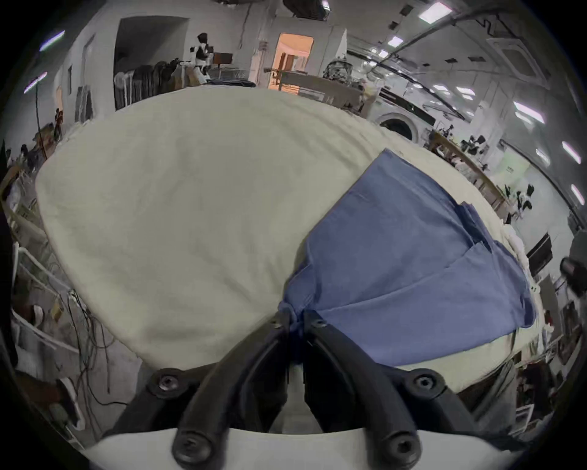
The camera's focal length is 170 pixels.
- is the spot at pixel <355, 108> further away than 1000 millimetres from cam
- Yep
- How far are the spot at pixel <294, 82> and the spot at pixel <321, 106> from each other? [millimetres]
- Approximately 1013 millimetres.
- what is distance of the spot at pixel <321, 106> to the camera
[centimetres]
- 63.1 centimetres.
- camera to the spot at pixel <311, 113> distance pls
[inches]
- About 17.6 inches.
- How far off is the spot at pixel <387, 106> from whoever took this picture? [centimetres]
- Around 106.0 centimetres.
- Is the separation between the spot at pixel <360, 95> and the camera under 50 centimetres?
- Nope
